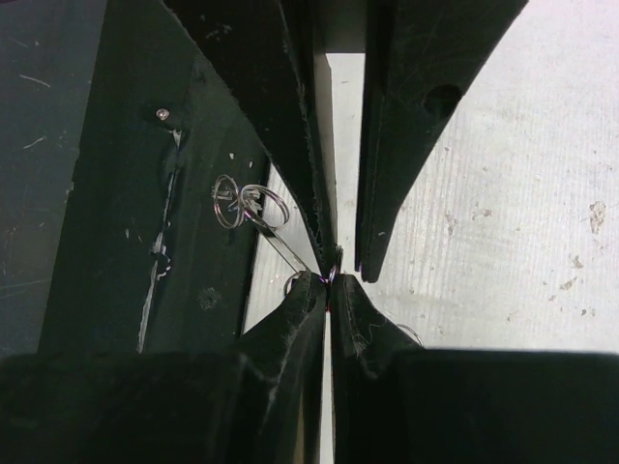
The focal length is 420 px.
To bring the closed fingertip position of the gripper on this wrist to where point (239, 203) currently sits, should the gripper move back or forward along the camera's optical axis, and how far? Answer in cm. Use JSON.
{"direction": "forward", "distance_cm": 14.4}

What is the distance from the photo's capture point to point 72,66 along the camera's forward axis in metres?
0.31

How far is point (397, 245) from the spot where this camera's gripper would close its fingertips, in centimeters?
14.3

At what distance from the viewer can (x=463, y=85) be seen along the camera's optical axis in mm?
83

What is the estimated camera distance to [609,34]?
11.08 inches

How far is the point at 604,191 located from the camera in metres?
0.27

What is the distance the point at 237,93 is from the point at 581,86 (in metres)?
0.29

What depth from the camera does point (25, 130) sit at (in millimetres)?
312

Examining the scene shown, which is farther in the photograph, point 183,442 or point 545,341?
point 545,341

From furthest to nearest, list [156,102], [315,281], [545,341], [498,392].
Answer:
[156,102], [545,341], [315,281], [498,392]

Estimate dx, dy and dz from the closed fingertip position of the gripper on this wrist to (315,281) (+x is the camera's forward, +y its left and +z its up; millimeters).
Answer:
(-15, 4, 2)

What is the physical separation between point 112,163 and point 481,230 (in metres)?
0.26

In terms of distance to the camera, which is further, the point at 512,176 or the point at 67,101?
the point at 67,101

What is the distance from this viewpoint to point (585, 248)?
27.0cm

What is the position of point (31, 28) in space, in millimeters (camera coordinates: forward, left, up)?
(319, 204, 150)

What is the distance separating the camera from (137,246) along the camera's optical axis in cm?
29.6

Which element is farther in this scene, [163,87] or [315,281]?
[163,87]

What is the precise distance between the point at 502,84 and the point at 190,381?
0.31 metres

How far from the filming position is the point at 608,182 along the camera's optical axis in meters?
0.27

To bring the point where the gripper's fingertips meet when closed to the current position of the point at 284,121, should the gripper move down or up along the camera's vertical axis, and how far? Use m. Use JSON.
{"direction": "up", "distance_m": 0.043}

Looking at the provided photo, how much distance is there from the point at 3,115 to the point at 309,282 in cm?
30.4

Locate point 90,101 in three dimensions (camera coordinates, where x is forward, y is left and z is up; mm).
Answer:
(309, 157, 94)

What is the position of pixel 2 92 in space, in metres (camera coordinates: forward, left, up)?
(0.316, 0.222, 0.101)

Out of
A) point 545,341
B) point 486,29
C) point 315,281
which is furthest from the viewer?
point 545,341

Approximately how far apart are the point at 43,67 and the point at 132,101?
7.4 centimetres

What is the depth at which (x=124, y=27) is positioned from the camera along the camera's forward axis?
12.28 inches

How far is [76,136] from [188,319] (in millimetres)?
153
